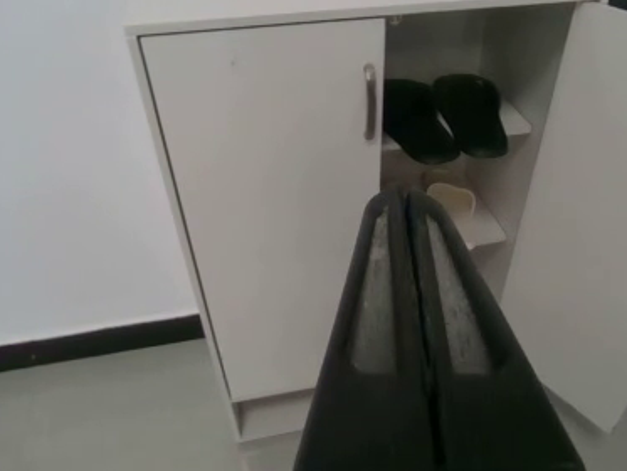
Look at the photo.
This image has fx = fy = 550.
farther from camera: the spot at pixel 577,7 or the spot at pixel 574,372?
the spot at pixel 574,372

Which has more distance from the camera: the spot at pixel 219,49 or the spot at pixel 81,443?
the spot at pixel 81,443

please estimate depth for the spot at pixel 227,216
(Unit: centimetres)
around 75.8 centimeters

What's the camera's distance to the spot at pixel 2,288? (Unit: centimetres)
around 118.1 centimeters

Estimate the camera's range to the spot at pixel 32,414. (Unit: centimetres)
around 124.6 centimeters

